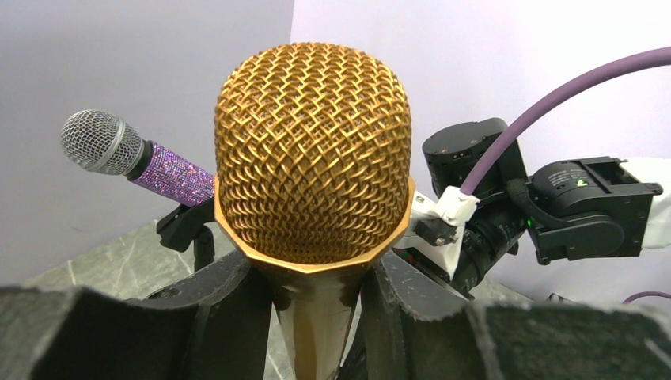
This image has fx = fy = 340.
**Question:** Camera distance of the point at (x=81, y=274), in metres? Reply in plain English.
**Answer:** It's roughly 0.524 m from the lens.

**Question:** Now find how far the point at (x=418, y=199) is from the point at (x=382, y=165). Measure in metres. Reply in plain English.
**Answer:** Roughly 0.152 m.

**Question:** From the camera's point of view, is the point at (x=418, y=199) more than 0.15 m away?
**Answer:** Yes

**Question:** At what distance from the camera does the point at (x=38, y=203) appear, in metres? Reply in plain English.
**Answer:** Depth: 0.482 m.

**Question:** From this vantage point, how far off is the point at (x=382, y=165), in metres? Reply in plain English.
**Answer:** 0.067 m or so.

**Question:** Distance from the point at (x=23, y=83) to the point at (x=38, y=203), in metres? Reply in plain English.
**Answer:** Around 0.169 m, point to point.

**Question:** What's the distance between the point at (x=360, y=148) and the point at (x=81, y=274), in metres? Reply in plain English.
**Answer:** Around 0.623 m, point to point.

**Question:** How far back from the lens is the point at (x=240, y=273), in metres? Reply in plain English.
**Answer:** About 0.090 m.

